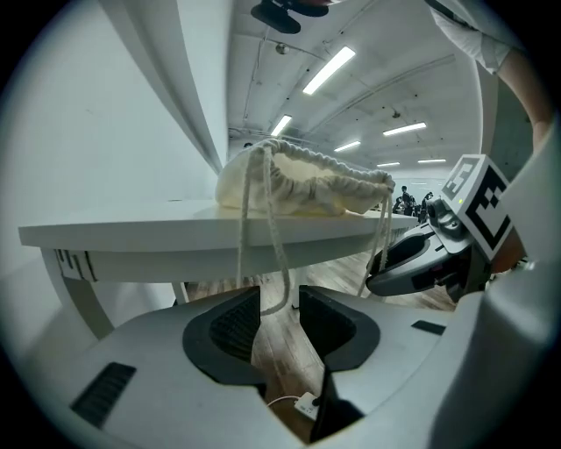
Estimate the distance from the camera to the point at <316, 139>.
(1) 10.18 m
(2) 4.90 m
2
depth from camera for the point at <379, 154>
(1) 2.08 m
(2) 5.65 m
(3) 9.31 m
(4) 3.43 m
2
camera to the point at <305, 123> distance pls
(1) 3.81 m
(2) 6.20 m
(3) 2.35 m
1
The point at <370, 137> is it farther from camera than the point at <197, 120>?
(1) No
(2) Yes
2
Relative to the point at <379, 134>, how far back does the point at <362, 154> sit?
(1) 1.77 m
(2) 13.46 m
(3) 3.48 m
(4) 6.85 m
1
